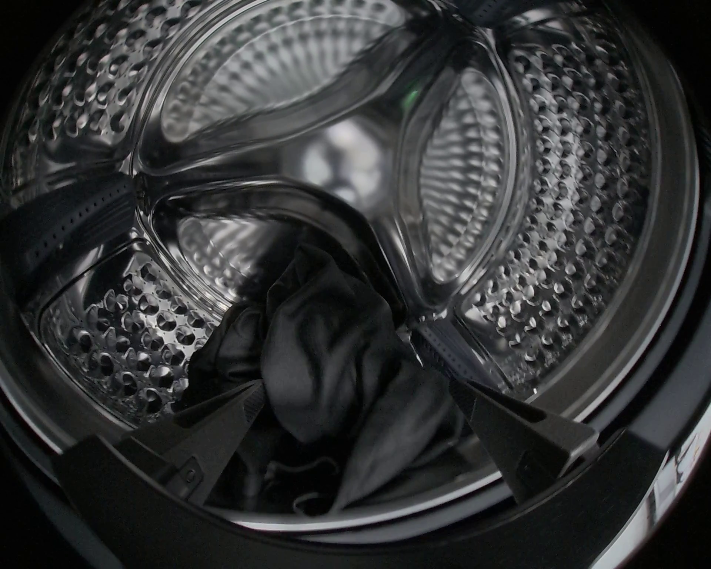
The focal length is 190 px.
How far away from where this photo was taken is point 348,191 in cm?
17.2

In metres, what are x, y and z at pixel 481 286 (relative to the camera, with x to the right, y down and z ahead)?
(0.185, 0.003, 0.252)

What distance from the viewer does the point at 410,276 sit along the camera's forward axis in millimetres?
240

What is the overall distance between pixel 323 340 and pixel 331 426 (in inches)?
1.86

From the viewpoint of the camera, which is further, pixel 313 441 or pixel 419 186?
pixel 419 186

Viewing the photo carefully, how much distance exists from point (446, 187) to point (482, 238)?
0.354ft

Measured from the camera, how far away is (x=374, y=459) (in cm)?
8.2

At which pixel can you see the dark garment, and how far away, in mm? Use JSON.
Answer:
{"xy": [326, 356], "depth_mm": 97}

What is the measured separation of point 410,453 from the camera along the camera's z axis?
0.09 metres

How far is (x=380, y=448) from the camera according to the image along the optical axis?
0.282ft

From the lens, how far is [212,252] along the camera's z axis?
0.19 m

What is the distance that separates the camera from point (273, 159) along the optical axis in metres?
0.15

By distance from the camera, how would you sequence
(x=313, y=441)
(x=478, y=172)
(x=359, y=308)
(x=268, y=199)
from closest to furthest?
(x=313, y=441)
(x=359, y=308)
(x=268, y=199)
(x=478, y=172)

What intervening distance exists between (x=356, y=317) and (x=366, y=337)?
0.048 ft

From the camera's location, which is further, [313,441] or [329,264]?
[329,264]

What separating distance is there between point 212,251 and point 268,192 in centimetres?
10.2

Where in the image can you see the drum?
[569, 223]

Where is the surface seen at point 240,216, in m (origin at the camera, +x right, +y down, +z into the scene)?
(-0.121, -0.072, 0.178)

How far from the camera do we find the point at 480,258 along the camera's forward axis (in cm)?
25.5
